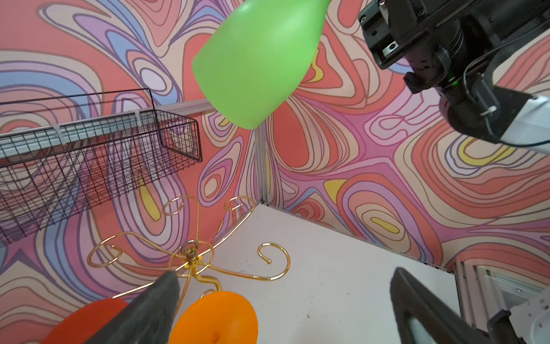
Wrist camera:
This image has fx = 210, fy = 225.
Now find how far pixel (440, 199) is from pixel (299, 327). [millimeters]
I get 514mm.
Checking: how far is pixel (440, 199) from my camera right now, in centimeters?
About 61.0cm from the camera.
